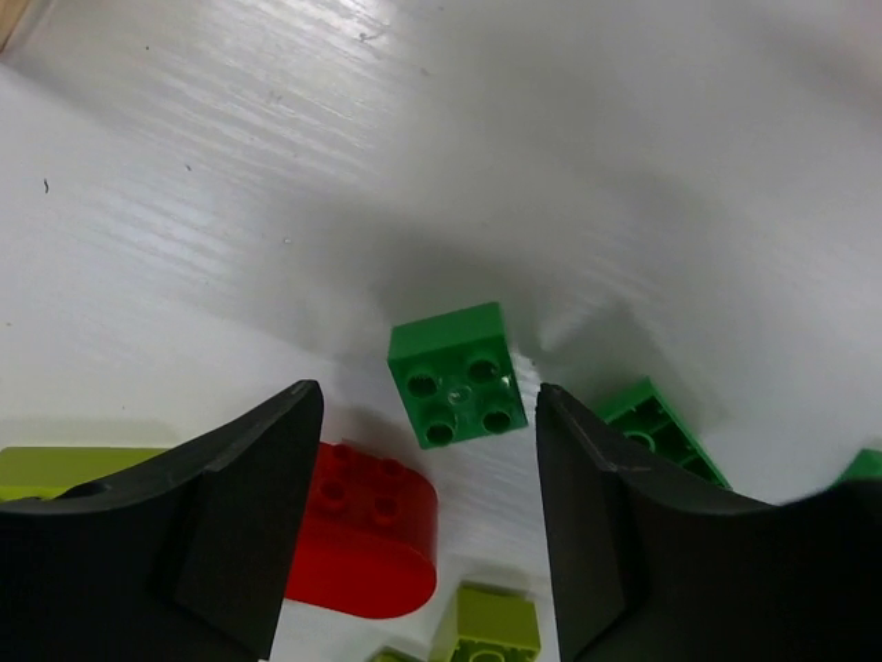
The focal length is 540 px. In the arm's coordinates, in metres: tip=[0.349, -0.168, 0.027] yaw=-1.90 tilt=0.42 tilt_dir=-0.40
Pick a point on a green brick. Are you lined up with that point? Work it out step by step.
Green brick: at (451, 368)
Going straight down, the gripper lands at: (419, 396)
Error right in the picture ≈ 0.009 m
Error up in the picture ≈ 0.011 m
Picture right, in the arm's axes = (cos(yaw), sin(yaw)) = (cos(-1.90), sin(-1.90)) = (-0.323, -0.946)
Picture up, in the arm's axes = (-sin(yaw), cos(yaw)) = (0.946, -0.323)
Move = error right × picture right + error up × picture up = 0.009 × (-0.323, -0.946) + 0.011 × (0.946, -0.323) = (0.007, -0.012) m
New position = tip + move = (0.349, -0.168) + (0.007, -0.012) = (0.356, -0.180) m
Length of the move = √(0.007² + (-0.012)²) = 0.014 m
Lined up (within 0.02 m)? 0.014 < 0.02, so yes
